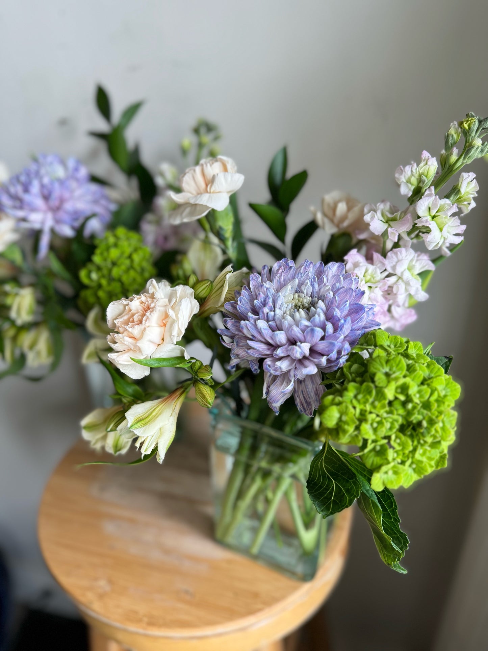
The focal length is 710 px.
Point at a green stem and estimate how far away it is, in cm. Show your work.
Pixel: (269, 514)
Edge pixels: (252, 554), (286, 476)
Size in pixels = √((286 − 252)² + (554 − 476)²) = 85 px
Physical size ≈ 7.3 cm
Distance = focal length × physical size ÷ size in pixels = 710 × 7.3 ÷ 85 = 61.0 cm
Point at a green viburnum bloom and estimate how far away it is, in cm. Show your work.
Pixel: (391, 409)
Edge pixels: (367, 334), (415, 480)
Size in pixels = √((415 − 367)² + (480 − 334)²) = 154 px
Physical size ≈ 8.9 cm
Distance = focal length × physical size ÷ size in pixels = 710 × 8.9 ÷ 154 = 41.0 cm
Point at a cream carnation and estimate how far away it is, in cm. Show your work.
Pixel: (150, 325)
Edge pixels: (113, 362), (187, 288)
Size in pixels = √((187 − 113)² + (362 − 288)²) = 105 px
Physical size ≈ 6.6 cm
Distance = focal length × physical size ÷ size in pixels = 710 × 6.6 ÷ 105 = 44.6 cm
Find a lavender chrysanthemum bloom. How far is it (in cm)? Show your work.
Pixel: (297, 327)
Edge pixels: (264, 396), (343, 265)
Size in pixels = √((343 − 264)² + (396 − 265)²) = 153 px
Physical size ≈ 9.3 cm
Distance = focal length × physical size ÷ size in pixels = 710 × 9.3 ÷ 153 = 43.2 cm
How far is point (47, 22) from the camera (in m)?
0.74
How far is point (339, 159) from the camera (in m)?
0.72
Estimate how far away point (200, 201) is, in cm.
49.0
